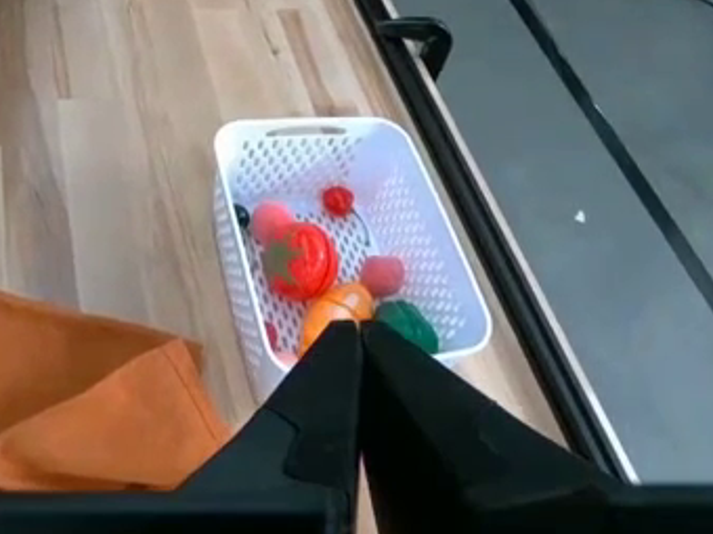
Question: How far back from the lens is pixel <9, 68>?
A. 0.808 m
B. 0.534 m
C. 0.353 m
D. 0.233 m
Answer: B. 0.534 m

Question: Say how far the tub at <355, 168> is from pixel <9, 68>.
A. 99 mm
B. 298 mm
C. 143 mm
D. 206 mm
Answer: B. 298 mm

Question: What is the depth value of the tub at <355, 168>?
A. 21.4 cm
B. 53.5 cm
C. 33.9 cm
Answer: B. 53.5 cm

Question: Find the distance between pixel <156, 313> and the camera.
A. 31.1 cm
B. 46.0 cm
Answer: B. 46.0 cm

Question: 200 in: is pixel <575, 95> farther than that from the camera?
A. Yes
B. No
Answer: B. No

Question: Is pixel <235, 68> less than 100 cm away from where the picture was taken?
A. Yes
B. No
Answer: A. Yes

